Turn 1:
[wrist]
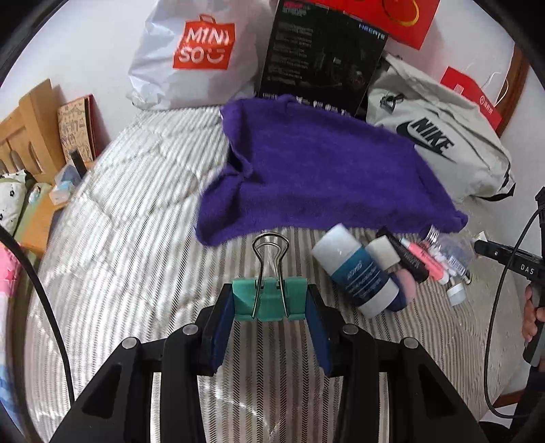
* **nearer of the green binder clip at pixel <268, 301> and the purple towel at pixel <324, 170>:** The green binder clip
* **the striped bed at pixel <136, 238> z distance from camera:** 0.157 meters
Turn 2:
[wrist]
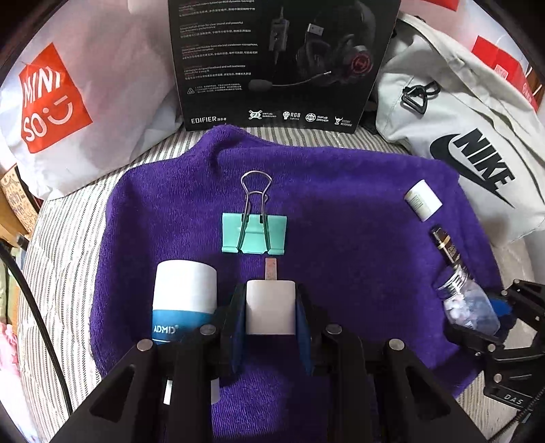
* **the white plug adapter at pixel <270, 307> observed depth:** 0.100 meters
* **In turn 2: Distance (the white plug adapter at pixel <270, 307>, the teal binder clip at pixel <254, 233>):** 0.050 meters
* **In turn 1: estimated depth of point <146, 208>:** 0.176 meters
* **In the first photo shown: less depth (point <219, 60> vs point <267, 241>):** Point <267, 241>
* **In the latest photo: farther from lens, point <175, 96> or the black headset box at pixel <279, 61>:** Point <175, 96>
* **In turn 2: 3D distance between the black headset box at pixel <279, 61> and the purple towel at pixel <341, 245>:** 0.177 meters
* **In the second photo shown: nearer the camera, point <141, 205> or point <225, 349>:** Point <225, 349>
